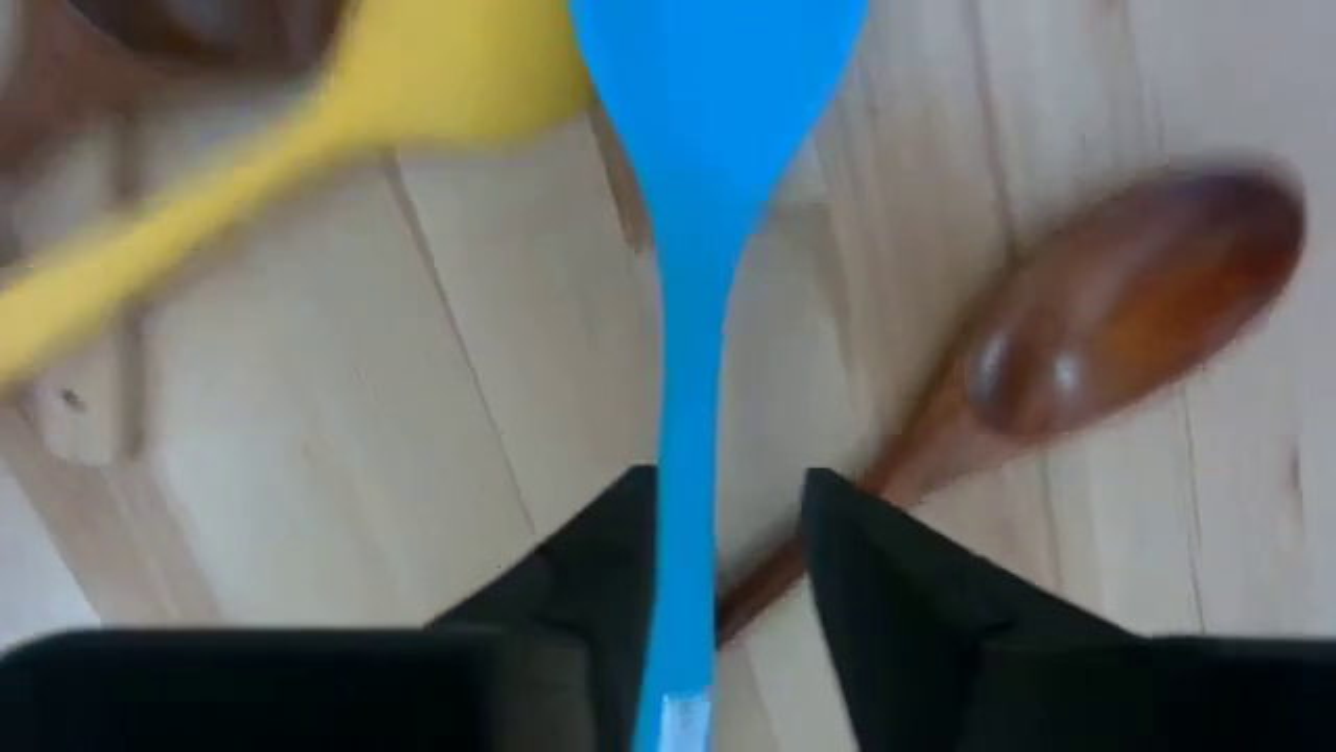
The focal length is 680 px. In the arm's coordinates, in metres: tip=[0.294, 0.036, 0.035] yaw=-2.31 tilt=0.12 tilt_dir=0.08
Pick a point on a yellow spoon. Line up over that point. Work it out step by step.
Yellow spoon: at (456, 72)
Going straight down, the gripper lands at: (734, 400)
Error right in the image ≈ -0.056 m
Error up in the image ≈ 0.069 m
Image right, in the arm's axes = (cos(yaw), sin(yaw)) = (cos(-2.31), sin(-2.31)) = (-0.674, -0.739)
Image up, in the arm's axes = (-sin(yaw), cos(yaw)) = (0.739, -0.674)
Move = error right × image right + error up × image up = -0.056 × (-0.674, -0.739) + 0.069 × (0.739, -0.674) = (0.089, -0.005) m
Goal = tip + move = (0.294, 0.036) + (0.089, -0.005) = (0.383, 0.031) m
Length of the move = √(0.089² + (-0.005)²) = 0.089 m
Lined up before the move (within 0.02 m)? 0.089 ≥ 0.02, so no
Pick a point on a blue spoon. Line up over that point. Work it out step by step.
Blue spoon: at (717, 72)
Going straight down, the gripper lands at: (734, 400)
Error right in the image ≈ -0.005 m
Error up in the image ≈ 0.066 m
Image right, in the arm's axes = (cos(yaw), sin(yaw)) = (cos(-2.31), sin(-2.31)) = (-0.674, -0.739)
Image up, in the arm's axes = (-sin(yaw), cos(yaw)) = (0.739, -0.674)
Move = error right × image right + error up × image up = -0.005 × (-0.674, -0.739) + 0.066 × (0.739, -0.674) = (0.052, -0.041) m
Goal = tip + move = (0.294, 0.036) + (0.052, -0.041) = (0.346, -0.005) m
Length of the move = √(0.052² + (-0.041)²) = 0.066 m
Lined up before the move (within 0.02 m)? 0.066 ≥ 0.02, so no
